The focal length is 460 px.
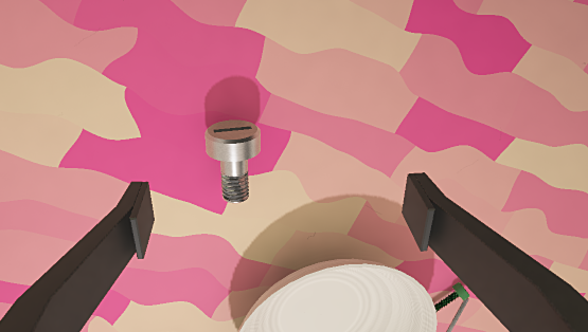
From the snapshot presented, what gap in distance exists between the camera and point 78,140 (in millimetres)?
303

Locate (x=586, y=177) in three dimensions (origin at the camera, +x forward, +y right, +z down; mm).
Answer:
(444, 259, 9)

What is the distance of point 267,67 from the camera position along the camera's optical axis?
31.6 cm

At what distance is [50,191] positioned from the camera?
12.37 inches

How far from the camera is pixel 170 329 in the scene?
40.1 cm

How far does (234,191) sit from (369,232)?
141 mm

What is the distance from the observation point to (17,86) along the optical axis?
27.6 centimetres

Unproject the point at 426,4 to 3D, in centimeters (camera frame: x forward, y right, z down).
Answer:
(32.6, 9.1, -11.3)

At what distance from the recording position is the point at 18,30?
0.26 meters

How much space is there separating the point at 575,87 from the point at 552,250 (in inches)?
6.62

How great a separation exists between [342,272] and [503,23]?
235 millimetres

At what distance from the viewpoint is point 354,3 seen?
0.31m

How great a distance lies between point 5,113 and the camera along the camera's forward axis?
28.2cm
